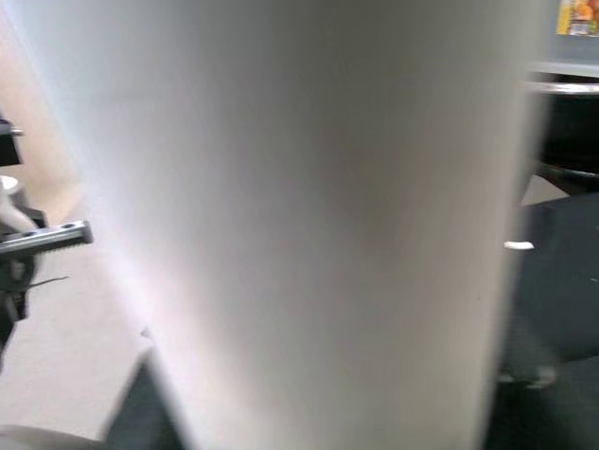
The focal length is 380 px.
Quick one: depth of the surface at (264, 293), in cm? 5.1 cm.
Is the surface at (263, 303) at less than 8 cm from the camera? Yes.
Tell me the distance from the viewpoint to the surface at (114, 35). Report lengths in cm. 3.5 cm.
